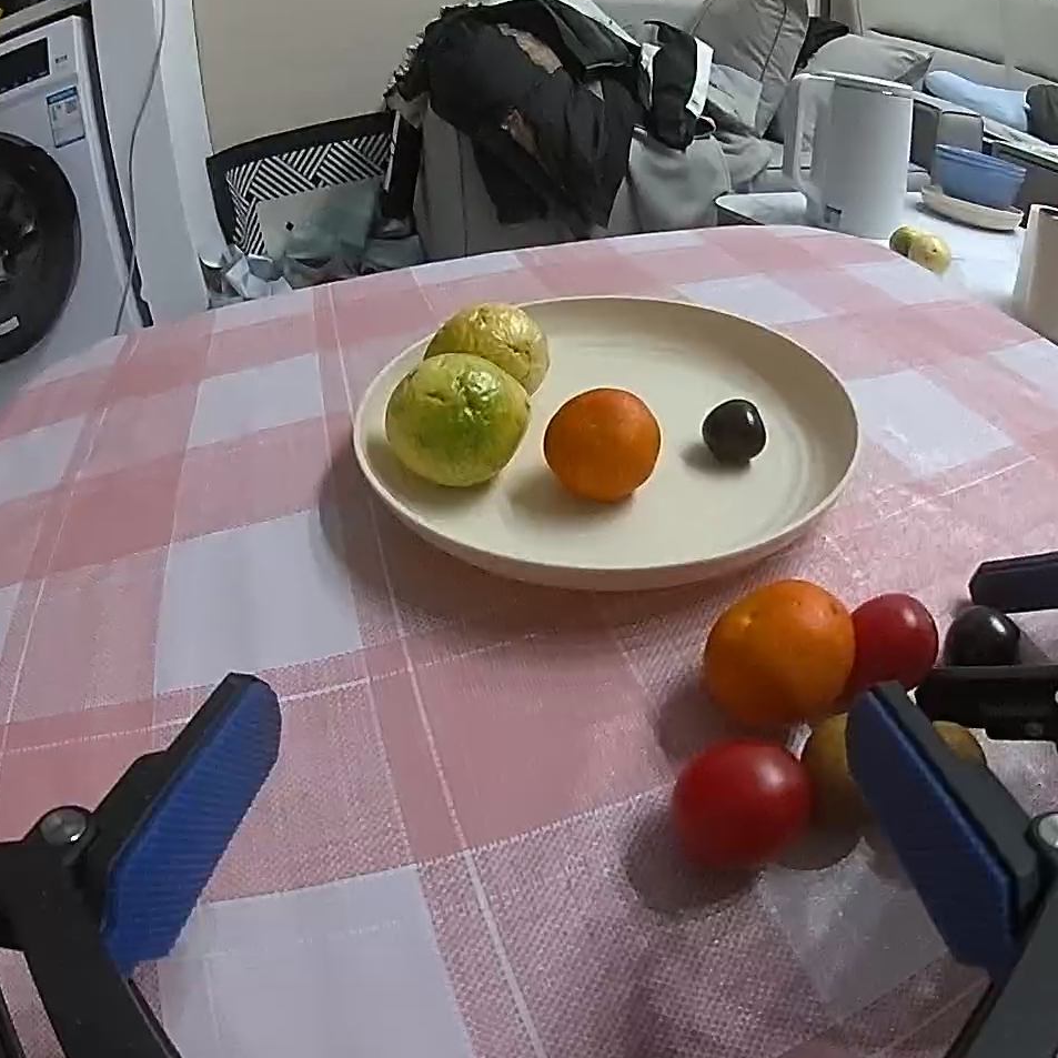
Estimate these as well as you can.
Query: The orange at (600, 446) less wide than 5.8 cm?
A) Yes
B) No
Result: A)
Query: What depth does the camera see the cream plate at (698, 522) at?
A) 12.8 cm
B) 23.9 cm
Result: B)
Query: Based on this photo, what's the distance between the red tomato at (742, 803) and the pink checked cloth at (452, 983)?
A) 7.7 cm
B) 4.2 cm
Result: A)
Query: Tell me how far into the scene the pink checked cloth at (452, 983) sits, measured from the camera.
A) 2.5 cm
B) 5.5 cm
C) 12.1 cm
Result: C)
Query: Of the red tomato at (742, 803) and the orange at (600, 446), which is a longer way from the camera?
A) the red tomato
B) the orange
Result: B)
